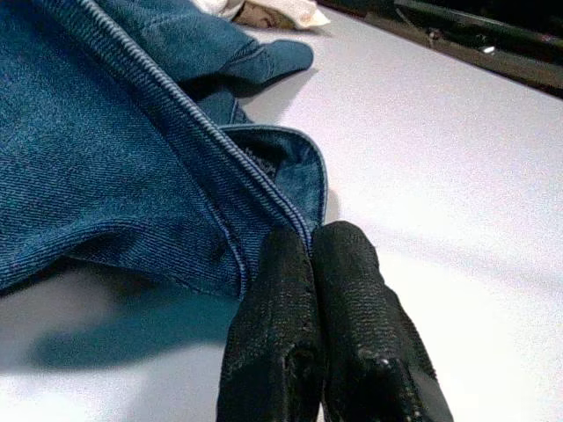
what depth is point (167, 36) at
Estimated at 0.205 m.
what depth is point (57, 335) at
Estimated at 0.114 m.
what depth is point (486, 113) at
Estimated at 0.404 m.
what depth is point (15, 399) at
Estimated at 0.101 m.
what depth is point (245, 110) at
Estimated at 0.298 m.
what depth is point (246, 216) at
Estimated at 0.106 m.
